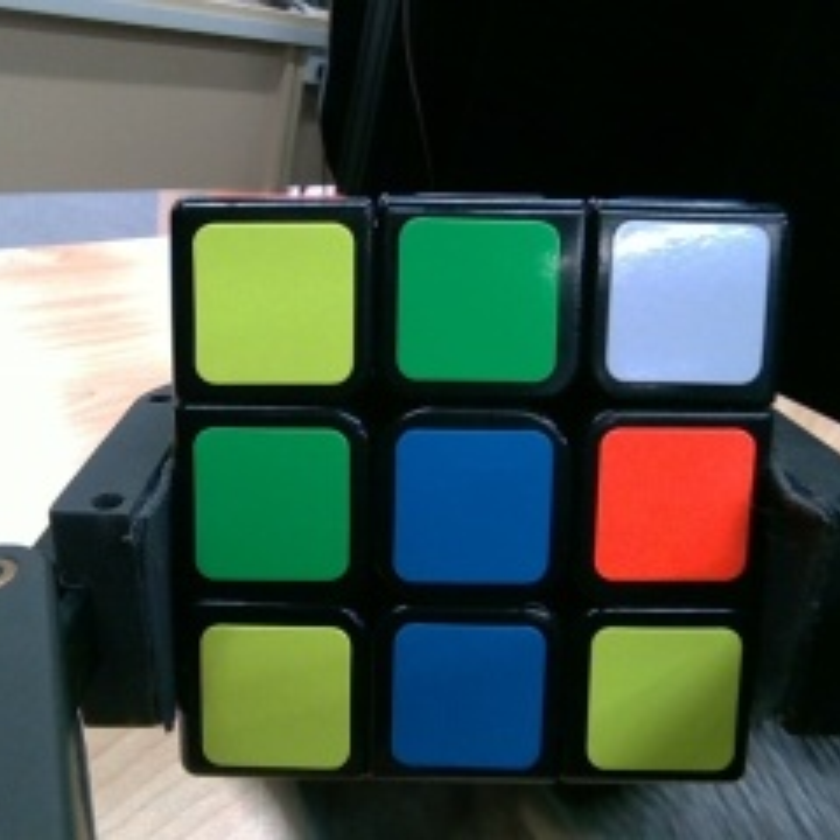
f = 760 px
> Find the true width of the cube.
6.5 cm.
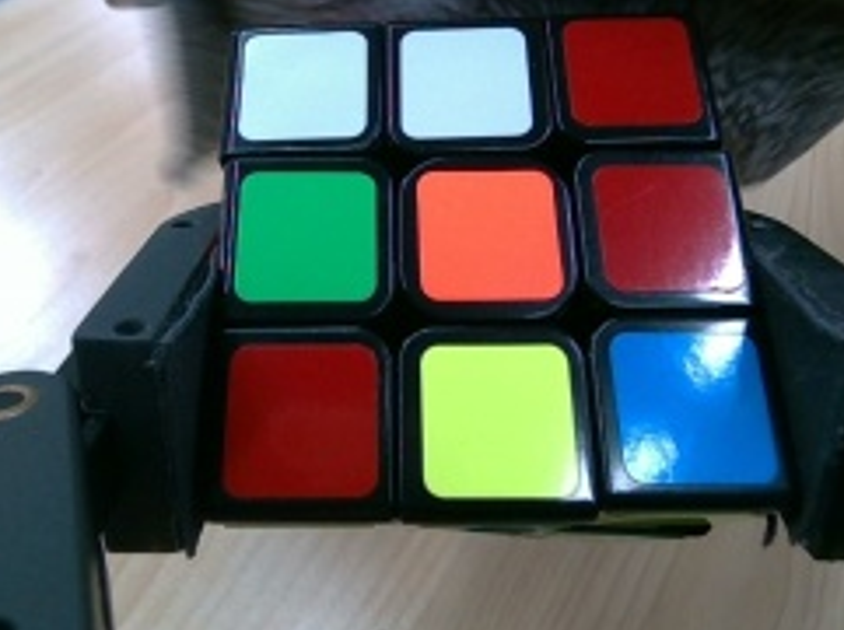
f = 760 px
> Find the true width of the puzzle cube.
6.0 cm.
